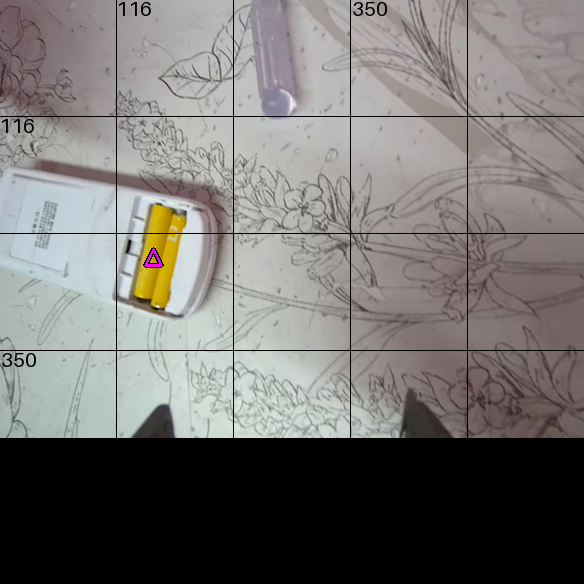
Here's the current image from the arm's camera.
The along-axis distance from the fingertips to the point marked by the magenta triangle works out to 9.4 cm.
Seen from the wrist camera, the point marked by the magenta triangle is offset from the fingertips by 6.3 cm left.
